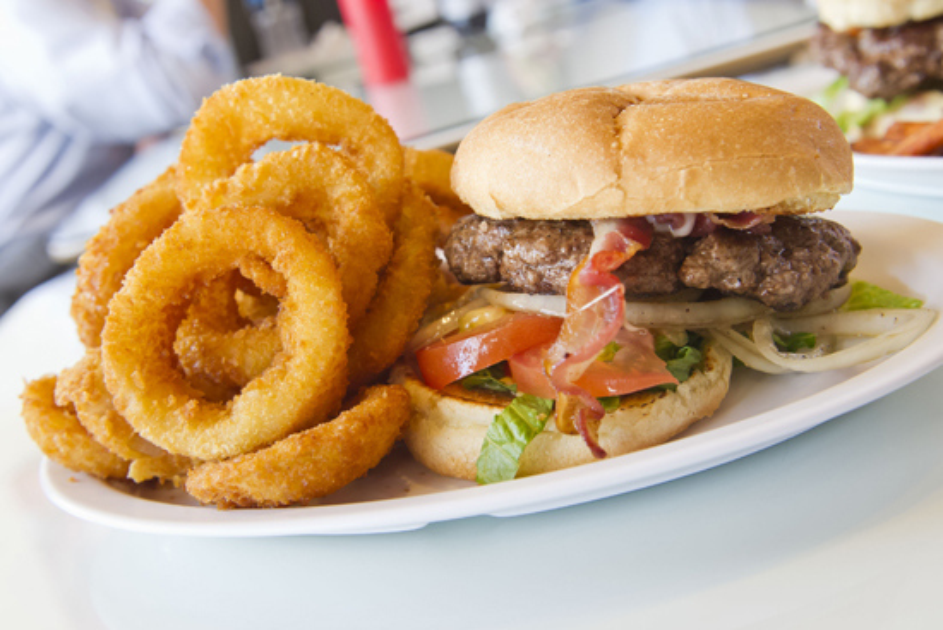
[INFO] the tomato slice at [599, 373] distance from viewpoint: 282 millimeters.
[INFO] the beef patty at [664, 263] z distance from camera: 291 millimeters.
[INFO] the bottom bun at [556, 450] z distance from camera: 283 millimeters.
